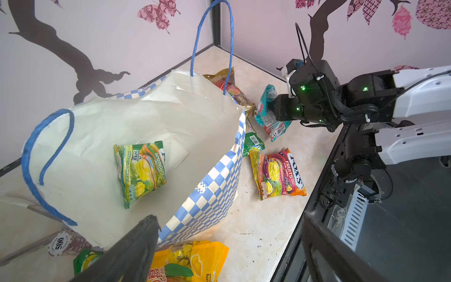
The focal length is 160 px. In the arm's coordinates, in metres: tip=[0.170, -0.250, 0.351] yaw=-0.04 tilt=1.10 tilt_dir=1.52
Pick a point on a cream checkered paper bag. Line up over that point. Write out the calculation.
Cream checkered paper bag: at (207, 186)
Spot straight below the gripper: (225, 247)
Offset right in the image ≈ -0.024 m
Offset up in the image ≈ 0.053 m
Image right, in the arm's axes = (cos(yaw), sin(yaw)) = (cos(-0.04), sin(-0.04)) = (0.999, -0.040)
Image up, in the arm's axes = (-sin(yaw), cos(yaw)) = (0.040, 0.999)
Move = offset right × image right + offset up × image up = -0.024 × (0.999, -0.040) + 0.053 × (0.040, 0.999) = (-0.022, 0.054) m
Target = tip + move = (0.170, -0.250) + (-0.022, 0.054) = (0.148, -0.196) m
Distance to move = √((-0.022)² + 0.054²) = 0.058 m
Lined up already (within 0.02 m)? 0.058 ≥ 0.02, so no
